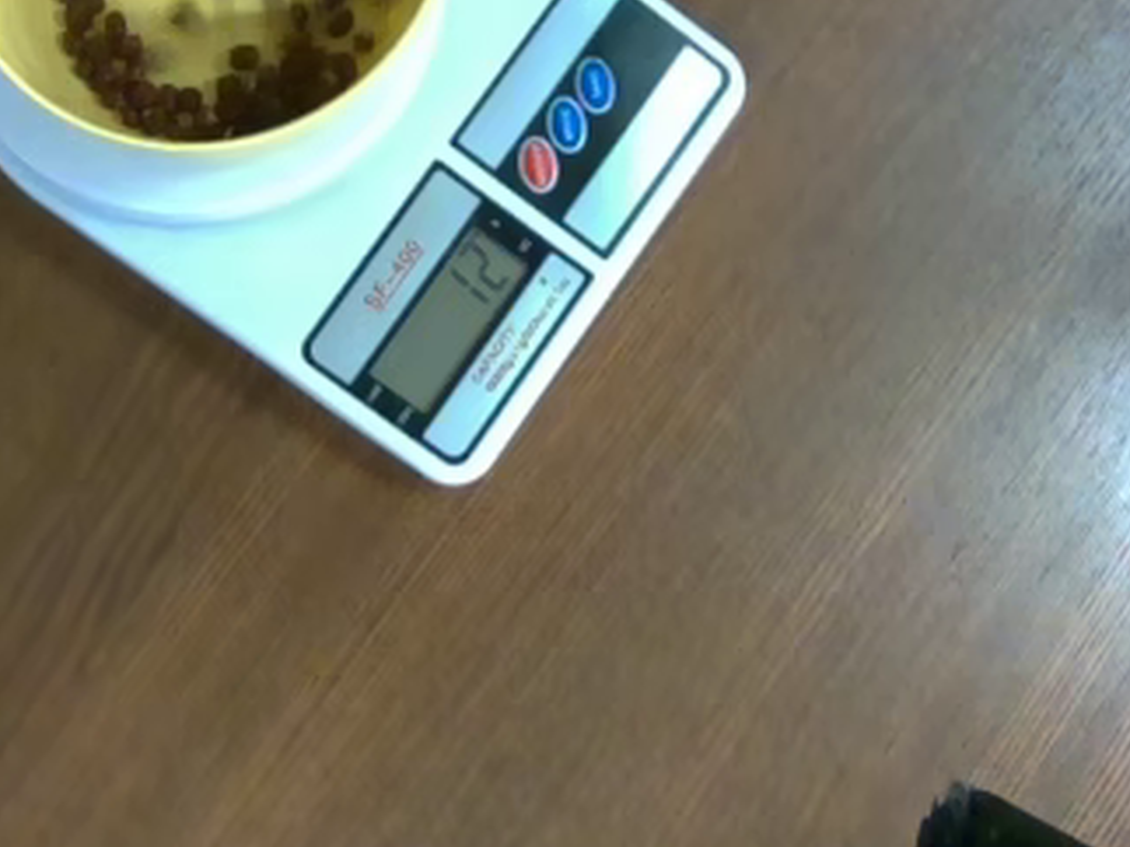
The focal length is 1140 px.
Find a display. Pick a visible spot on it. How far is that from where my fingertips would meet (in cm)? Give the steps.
Where the fingertips would meet: pixel (393, 842), depth ≈ 9.5 cm
Display: pixel (467, 295), depth ≈ 31.9 cm
Forward = object depth − fingertip depth = 31.9 − 9.5 = 22.4 cm
Right of the fingertips ≈ 1.8 cm
Down from the fingertips ≈ -7.4 cm
Total distance = √(forward² + right² + down²) = √(22.4² + 1.8² + (-7.4)²) = 23.7 cm
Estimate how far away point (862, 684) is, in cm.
32.8
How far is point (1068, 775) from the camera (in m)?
0.327
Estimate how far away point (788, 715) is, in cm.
32.7
